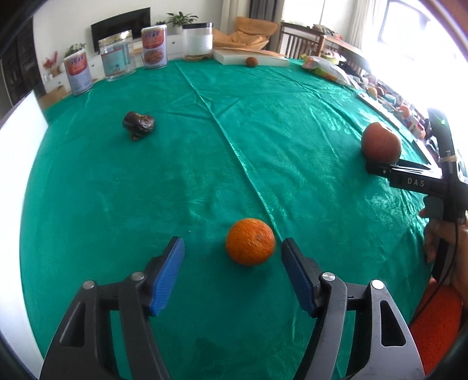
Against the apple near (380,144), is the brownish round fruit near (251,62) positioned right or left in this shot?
left
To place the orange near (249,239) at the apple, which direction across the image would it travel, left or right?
right
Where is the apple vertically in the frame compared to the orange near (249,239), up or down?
up
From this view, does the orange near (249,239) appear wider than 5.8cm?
no
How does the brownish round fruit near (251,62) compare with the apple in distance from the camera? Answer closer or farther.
farther
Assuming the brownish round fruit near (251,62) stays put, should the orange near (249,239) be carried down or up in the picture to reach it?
up
